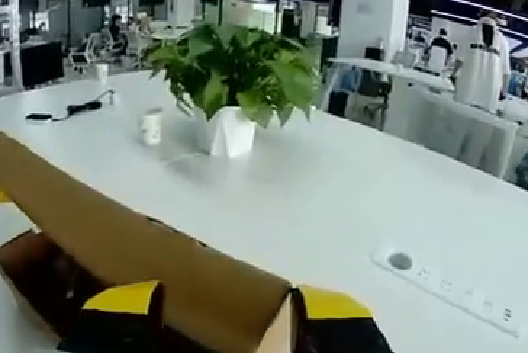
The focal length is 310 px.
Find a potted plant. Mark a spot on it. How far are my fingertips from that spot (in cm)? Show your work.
Where the fingertips would meet: pixel (250, 270), depth ~ 12.8 cm
Potted plant: pixel (244, 76), depth ~ 61.0 cm
Forward = object depth - fingertip depth = 61.0 - 12.8 = 48.2 cm
Right of the fingertips ~ 2.9 cm
Down from the fingertips ~ -19.5 cm
Straight-line distance = sqrt(forward**2 + right**2 + down**2) = sqrt(48.2**2 + 2.9**2 + (-19.5)**2) = 52.1 cm
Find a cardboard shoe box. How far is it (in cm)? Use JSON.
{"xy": [228, 308], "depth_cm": 10.3}
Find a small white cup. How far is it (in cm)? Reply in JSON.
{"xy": [150, 122], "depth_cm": 72.9}
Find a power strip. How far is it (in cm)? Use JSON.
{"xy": [434, 286], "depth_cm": 33.0}
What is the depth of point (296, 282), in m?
0.365
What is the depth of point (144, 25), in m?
5.727
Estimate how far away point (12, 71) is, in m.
1.741
